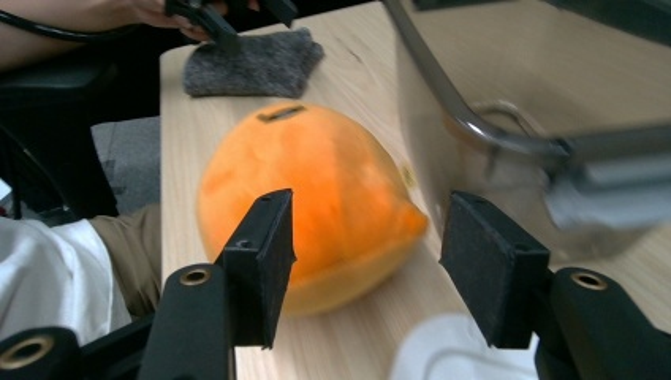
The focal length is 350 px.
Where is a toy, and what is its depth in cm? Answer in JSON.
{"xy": [317, 182], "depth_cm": 17.0}
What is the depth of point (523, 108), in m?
0.359
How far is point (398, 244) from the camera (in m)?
0.178
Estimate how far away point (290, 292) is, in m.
0.162
